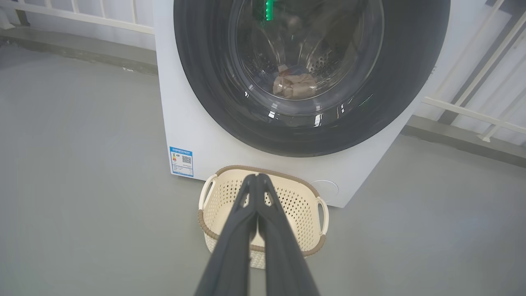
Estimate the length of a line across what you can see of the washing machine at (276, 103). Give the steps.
Real size ≈ 57.4 cm
Edge pixels: (162, 103), (417, 103)
Size in the image = 417 - 162 = 255 px
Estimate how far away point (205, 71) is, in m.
0.396
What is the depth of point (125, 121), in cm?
81.3
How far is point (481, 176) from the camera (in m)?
1.009
